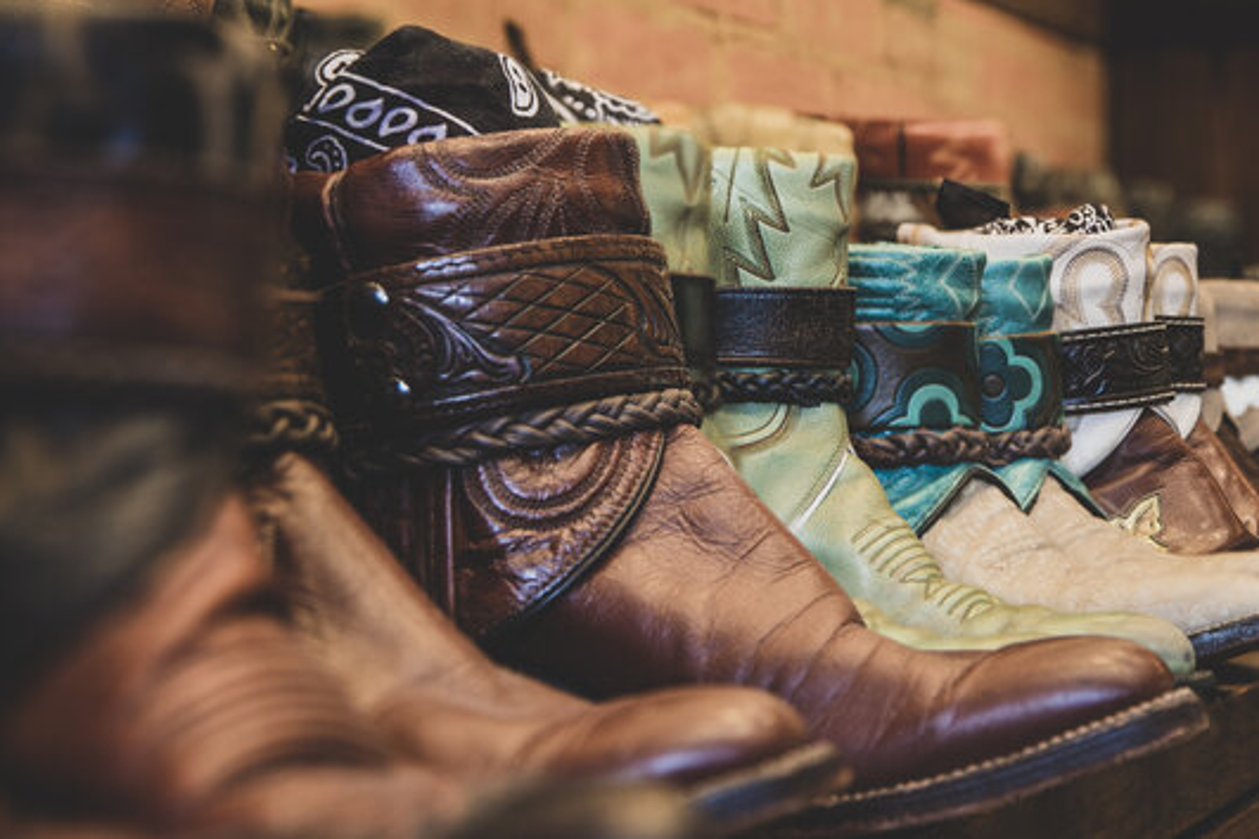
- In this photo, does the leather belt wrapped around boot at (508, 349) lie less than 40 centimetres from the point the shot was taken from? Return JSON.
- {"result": false}
